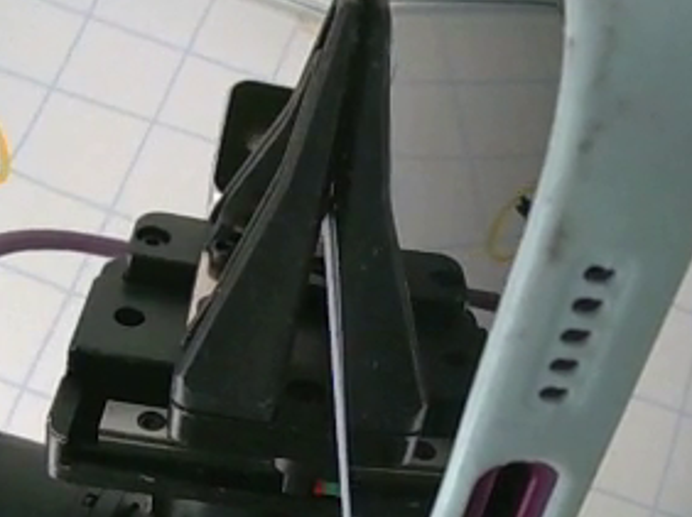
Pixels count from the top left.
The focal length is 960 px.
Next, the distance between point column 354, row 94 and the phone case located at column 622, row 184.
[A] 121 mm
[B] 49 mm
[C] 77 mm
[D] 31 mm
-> A
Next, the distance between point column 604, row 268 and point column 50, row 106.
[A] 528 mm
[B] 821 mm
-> B
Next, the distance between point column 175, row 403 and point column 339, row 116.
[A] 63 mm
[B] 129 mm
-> A
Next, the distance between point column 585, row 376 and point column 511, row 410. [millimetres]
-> 5 mm
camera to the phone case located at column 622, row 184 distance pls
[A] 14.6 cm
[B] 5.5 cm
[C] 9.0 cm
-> B
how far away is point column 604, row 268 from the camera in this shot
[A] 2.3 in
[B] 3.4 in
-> A
